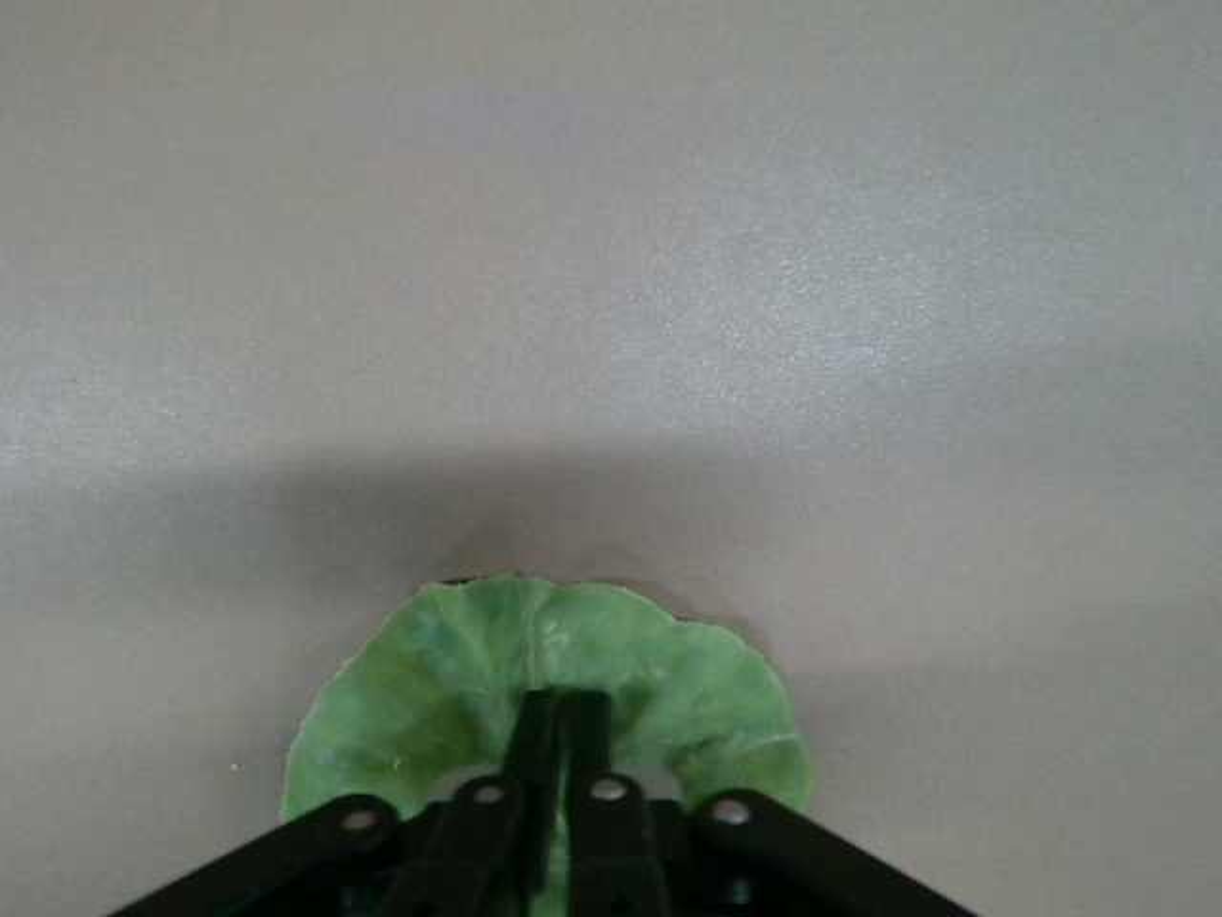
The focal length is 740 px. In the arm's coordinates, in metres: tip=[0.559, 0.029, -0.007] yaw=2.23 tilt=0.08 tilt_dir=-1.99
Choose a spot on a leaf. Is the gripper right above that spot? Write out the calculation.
Leaf: pixel (543, 640)
Spot straight below the gripper: (568, 722)
Offset right in the picture: about -0.004 m
Offset up in the picture: about 0.023 m
Picture right, in the arm's axes = (cos(yaw), sin(yaw)) = (cos(2.23), sin(2.23)) = (-0.612, 0.790)
Picture up, in the arm's axes = (-sin(yaw), cos(yaw)) = (-0.790, -0.612)
Move = offset right * picture right + offset up * picture up = -0.004 * (-0.612, 0.790) + 0.023 * (-0.790, -0.612) = (-0.016, -0.017) m
New position = tip + move = (0.559, 0.029) + (-0.016, -0.017) = (0.543, 0.012) m
Length of the move = sqrt((-0.016)^2 + (-0.017)^2) = 0.023 m
Lined up (within 0.02 m)? 0.023 >= 0.02, so no
